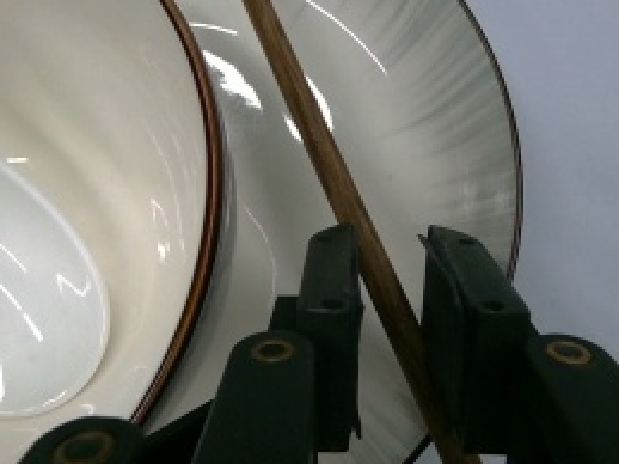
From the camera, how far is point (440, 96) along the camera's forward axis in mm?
131

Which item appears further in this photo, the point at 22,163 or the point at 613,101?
the point at 613,101

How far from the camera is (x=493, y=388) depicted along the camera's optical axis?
0.073m

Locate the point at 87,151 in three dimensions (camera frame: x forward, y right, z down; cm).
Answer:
(12.9, -5.3, -1.9)

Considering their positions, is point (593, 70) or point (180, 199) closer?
point (180, 199)

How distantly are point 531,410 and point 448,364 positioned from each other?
0.056 ft

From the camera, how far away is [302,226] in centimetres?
13.7

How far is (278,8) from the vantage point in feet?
0.491

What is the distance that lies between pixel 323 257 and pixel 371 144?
0.058 meters

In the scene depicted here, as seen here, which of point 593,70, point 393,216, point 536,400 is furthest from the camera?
point 593,70

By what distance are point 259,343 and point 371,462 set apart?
0.056m

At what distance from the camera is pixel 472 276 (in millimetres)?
82

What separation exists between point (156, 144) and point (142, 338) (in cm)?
4.4

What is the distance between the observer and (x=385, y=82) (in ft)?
0.457

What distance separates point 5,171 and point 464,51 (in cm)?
10.6

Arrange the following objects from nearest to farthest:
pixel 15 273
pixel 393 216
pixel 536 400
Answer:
pixel 536 400 < pixel 15 273 < pixel 393 216

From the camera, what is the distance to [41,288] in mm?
114

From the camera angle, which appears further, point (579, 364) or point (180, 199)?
point (180, 199)

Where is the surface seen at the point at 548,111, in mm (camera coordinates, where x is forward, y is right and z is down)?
(154, 73, -37)

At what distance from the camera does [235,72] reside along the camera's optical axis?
0.482ft

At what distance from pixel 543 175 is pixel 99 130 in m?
0.121

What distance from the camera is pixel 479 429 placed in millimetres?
74

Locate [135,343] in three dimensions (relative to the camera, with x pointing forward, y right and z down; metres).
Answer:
(0.121, -0.040, 0.026)
